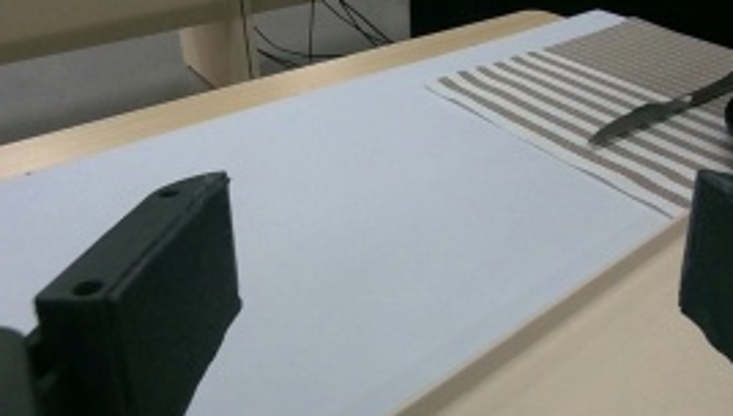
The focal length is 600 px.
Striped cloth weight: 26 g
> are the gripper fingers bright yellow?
No, the gripper fingers are dark, close to black.
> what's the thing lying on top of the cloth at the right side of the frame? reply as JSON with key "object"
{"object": "knife"}
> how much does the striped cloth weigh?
26 g
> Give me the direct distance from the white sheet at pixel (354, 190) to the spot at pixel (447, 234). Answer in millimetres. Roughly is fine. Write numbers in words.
seventy-three millimetres
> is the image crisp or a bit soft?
a bit soft and grainy
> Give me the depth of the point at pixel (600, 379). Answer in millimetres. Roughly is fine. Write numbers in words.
two hundred forty-eight millimetres
